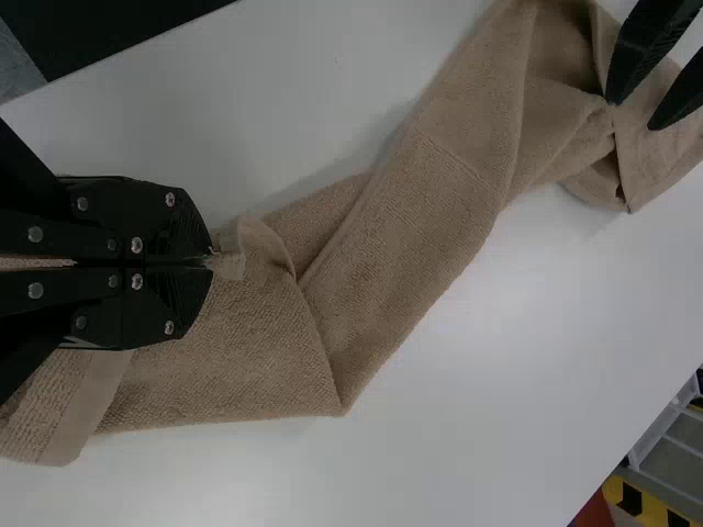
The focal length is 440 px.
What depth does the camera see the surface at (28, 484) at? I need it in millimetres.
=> About 237 mm from the camera.
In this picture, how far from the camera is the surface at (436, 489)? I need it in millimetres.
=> Looks like 385 mm.
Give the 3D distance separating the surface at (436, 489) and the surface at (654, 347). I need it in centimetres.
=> Straight line: 33.2 cm.
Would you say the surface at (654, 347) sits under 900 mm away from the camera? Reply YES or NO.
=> YES
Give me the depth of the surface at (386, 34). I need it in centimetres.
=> Looks like 29.3 cm.
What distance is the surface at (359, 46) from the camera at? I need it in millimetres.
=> Close to 286 mm.
